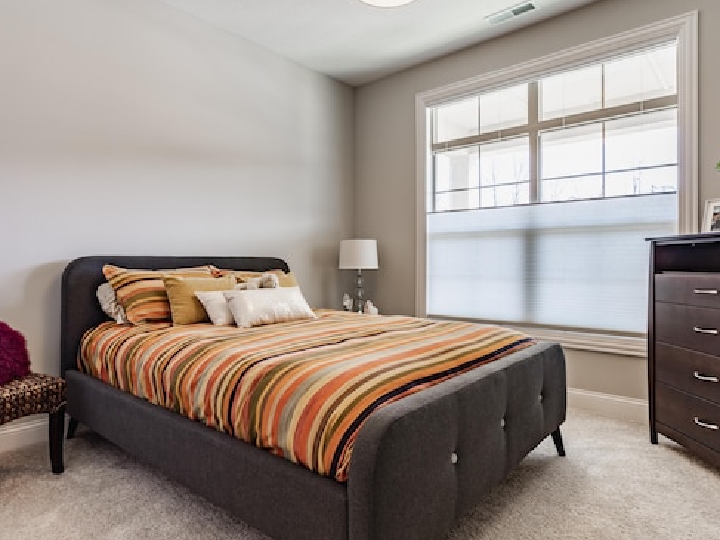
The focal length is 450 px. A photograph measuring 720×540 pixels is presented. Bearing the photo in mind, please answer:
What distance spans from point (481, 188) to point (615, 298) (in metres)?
1.33

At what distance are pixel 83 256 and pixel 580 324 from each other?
10.8ft

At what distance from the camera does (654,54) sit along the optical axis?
2.95 meters

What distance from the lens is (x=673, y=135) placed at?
2.87 m

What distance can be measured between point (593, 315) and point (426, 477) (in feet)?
7.75

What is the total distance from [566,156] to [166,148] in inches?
112

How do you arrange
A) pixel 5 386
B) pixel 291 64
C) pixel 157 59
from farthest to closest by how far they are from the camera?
pixel 291 64
pixel 157 59
pixel 5 386

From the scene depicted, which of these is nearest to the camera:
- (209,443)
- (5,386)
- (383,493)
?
(383,493)

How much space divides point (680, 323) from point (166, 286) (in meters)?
2.74

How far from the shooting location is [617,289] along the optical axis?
3.06m

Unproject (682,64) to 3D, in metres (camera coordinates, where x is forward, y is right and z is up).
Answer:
(2.75, 1.95, 1.25)

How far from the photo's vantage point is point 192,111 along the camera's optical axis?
3.22 m

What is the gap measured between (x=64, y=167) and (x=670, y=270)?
11.5 feet

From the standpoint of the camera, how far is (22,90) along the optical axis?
2449 mm

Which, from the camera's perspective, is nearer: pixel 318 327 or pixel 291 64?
pixel 318 327

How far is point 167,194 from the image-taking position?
310 cm

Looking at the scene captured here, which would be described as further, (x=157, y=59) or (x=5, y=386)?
(x=157, y=59)

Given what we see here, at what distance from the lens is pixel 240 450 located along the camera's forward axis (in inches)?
59.1

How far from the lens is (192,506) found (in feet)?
6.12

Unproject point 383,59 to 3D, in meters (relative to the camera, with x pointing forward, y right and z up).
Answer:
(3.88, 0.20, 1.81)

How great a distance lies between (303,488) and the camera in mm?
1304

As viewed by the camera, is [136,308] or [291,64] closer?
[136,308]

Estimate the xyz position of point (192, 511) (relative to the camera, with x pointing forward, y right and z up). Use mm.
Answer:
(1832, -672, -967)
